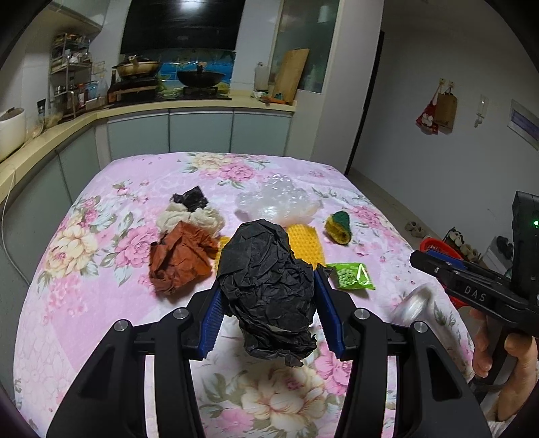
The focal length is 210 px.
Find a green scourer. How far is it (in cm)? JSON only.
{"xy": [339, 227], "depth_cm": 30.3}
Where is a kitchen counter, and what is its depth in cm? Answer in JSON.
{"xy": [202, 103], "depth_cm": 93.5}
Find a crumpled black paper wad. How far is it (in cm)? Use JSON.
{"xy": [270, 296], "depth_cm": 9.2}
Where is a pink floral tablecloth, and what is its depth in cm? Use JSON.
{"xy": [101, 303], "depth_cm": 16.3}
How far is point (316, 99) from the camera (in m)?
0.967
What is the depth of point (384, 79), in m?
1.660
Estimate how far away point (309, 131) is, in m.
1.083
